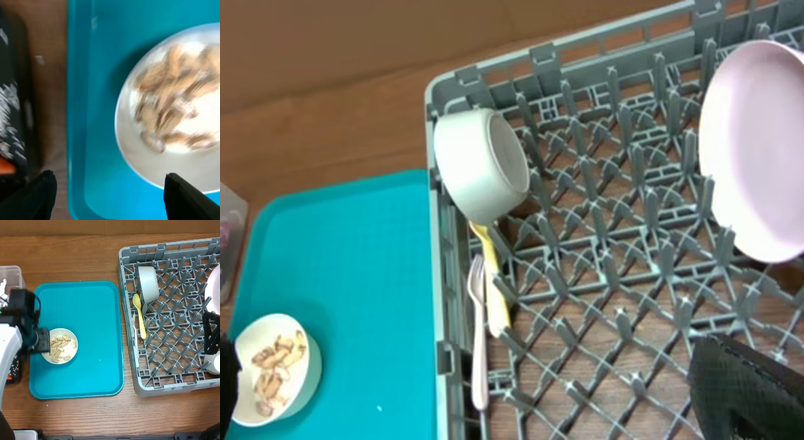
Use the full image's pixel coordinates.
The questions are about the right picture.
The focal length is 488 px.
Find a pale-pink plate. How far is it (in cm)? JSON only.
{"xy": [774, 143], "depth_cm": 41.5}
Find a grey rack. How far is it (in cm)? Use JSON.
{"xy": [617, 407], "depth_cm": 44.5}
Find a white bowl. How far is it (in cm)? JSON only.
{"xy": [483, 160], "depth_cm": 43.3}
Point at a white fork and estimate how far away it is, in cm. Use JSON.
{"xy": [478, 340], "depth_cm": 49.8}
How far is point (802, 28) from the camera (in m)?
0.564
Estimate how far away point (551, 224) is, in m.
0.567
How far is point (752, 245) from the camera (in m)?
0.430
